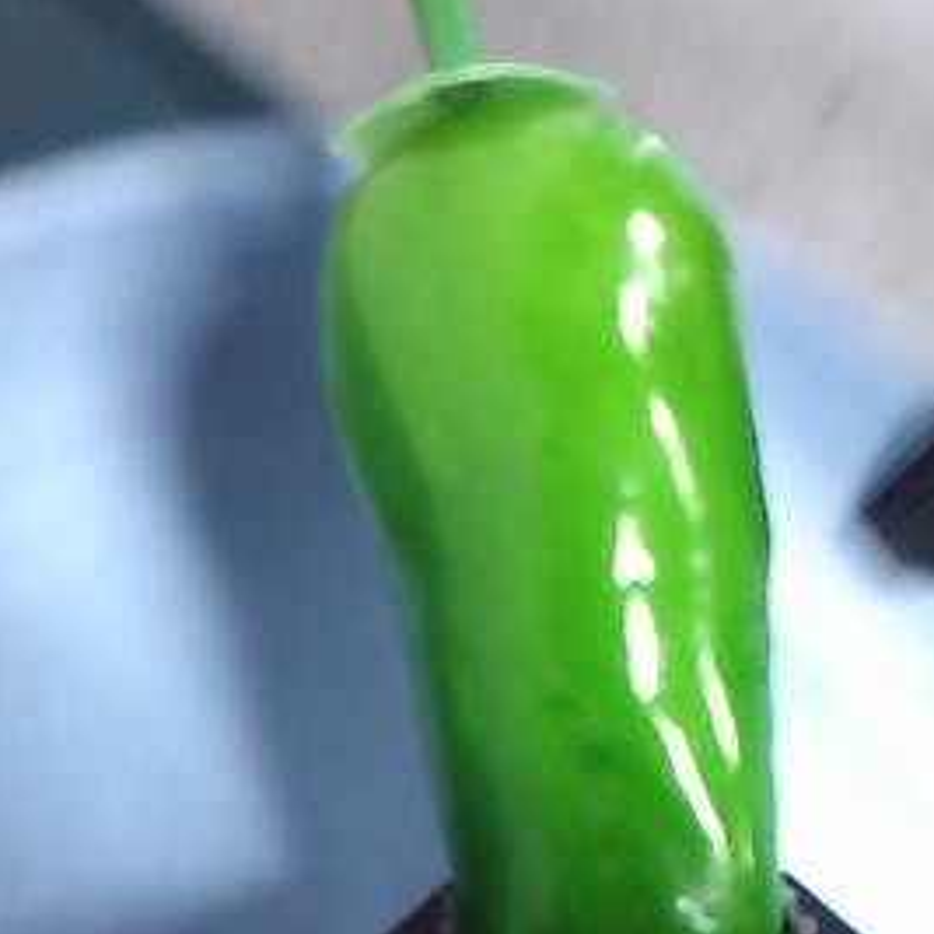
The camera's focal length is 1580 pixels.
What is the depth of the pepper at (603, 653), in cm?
11.1
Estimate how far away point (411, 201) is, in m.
0.113
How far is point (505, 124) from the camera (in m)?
0.114
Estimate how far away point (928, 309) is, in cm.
43.3
